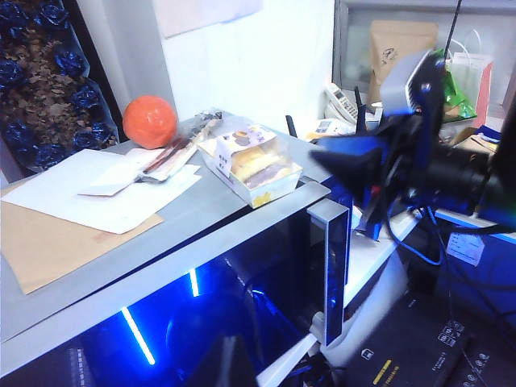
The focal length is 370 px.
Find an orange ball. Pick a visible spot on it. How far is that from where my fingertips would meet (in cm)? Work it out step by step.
Where the fingertips would meet: at (229, 341), depth: about 9.5 cm
Orange ball: at (149, 117), depth: about 52.2 cm
Forward = object depth - fingertip depth = 52.2 - 9.5 = 42.7 cm
Right of the fingertips: about -15.5 cm
Down from the fingertips: about -14.8 cm
Straight-line distance = sqrt(forward^2 + right^2 + down^2) = sqrt(42.7^2 + (-15.5)^2 + (-14.8)^2) = 47.8 cm
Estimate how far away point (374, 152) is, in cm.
31.5
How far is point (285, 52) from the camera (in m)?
1.00
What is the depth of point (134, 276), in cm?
34.2
